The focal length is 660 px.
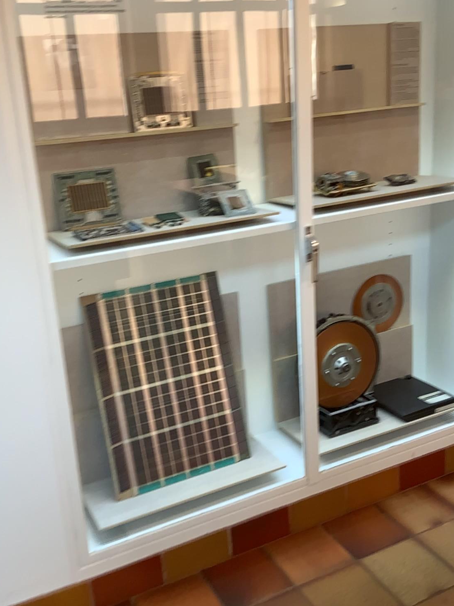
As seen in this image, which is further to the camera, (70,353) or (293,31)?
(70,353)

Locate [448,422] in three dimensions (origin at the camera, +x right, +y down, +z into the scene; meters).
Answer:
(0.92, 0.49, 2.78)

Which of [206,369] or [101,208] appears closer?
[101,208]

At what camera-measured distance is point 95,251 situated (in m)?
1.94

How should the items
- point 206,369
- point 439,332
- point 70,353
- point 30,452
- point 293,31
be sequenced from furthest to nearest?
1. point 439,332
2. point 206,369
3. point 70,353
4. point 293,31
5. point 30,452

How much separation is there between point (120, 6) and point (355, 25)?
0.94m

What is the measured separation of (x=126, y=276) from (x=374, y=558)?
1.30 meters

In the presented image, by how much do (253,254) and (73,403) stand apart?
2.89 feet

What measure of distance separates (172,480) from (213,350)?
49 centimetres

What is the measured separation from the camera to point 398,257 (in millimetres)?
2912

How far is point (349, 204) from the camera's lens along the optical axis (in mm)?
2293

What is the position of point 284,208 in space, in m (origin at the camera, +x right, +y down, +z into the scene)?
(0.20, -0.33, 2.31)

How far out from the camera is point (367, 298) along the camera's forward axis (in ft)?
9.18

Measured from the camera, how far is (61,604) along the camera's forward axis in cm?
209

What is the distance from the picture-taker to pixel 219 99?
2296mm

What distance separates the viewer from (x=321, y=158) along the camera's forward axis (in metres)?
2.55

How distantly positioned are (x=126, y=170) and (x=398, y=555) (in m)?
1.61

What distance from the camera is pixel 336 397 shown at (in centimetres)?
270

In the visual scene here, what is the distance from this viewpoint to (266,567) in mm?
2294

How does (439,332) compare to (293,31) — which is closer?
(293,31)

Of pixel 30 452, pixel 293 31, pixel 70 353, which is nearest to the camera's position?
pixel 30 452

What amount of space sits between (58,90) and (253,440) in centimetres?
157

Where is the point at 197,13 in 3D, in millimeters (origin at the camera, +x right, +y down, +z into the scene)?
(-99, -981, 2189)
